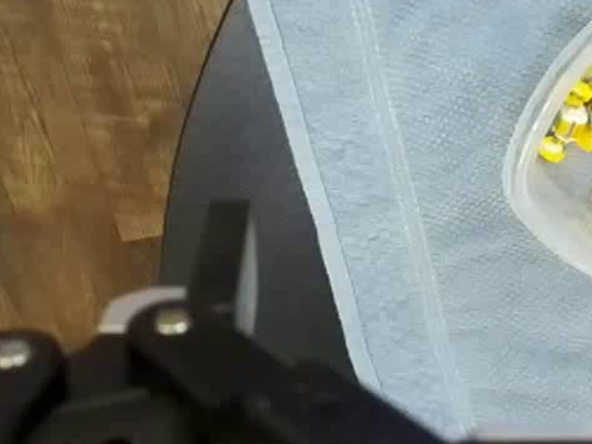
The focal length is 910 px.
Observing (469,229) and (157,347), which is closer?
(157,347)

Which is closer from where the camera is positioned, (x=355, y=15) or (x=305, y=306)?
(x=355, y=15)

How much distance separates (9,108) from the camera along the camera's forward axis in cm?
141.7

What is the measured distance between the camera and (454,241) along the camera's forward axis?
0.570 meters

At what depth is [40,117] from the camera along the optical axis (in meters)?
1.419

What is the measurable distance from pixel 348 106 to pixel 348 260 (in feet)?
0.341

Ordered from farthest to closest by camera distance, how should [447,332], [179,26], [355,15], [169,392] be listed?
[179,26], [447,332], [355,15], [169,392]

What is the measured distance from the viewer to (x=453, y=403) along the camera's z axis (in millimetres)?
623

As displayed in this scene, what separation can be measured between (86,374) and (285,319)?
0.496 metres

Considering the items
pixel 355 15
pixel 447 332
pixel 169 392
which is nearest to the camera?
pixel 169 392

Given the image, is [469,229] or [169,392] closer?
[169,392]

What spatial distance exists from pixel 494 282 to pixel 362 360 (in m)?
0.104

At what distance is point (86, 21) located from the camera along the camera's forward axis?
134.3 cm

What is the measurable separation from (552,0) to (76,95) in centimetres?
102.5

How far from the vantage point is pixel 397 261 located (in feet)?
1.905

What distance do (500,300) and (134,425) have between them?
50.0 cm

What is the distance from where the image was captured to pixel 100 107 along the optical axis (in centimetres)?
140.4

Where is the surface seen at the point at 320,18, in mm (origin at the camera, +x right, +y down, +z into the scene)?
(14, -117, 516)

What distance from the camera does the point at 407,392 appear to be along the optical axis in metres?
0.622

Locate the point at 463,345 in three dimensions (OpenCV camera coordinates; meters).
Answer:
(0.110, 0.080, 0.603)

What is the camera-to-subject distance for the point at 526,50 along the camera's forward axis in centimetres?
51.0

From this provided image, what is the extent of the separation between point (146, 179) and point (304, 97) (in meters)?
0.950

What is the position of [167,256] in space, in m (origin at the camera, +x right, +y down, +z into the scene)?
(-0.083, 0.022, 0.596)
